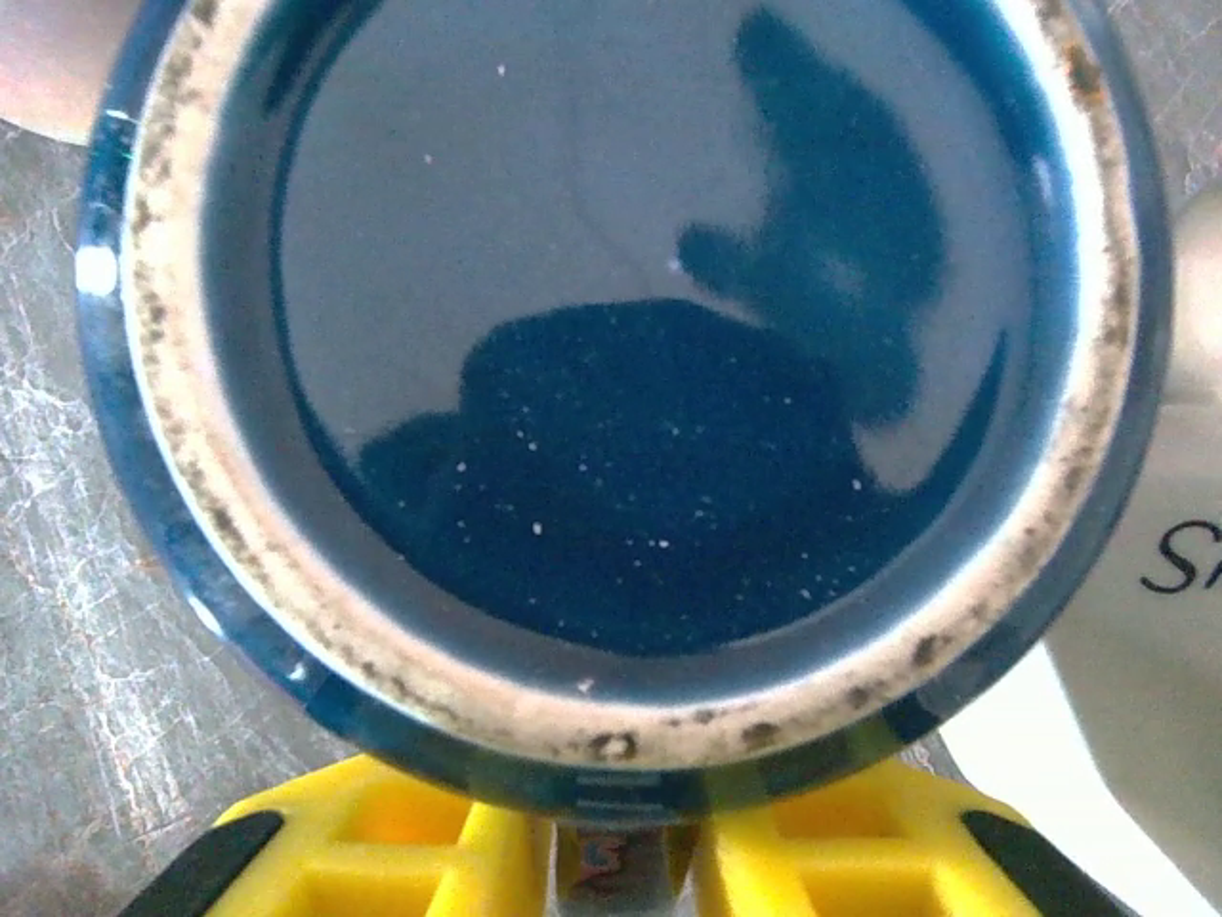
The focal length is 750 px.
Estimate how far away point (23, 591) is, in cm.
13.1
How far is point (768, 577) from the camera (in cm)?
5.5
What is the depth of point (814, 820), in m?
0.069
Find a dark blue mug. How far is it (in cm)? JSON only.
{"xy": [611, 344], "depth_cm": 5.6}
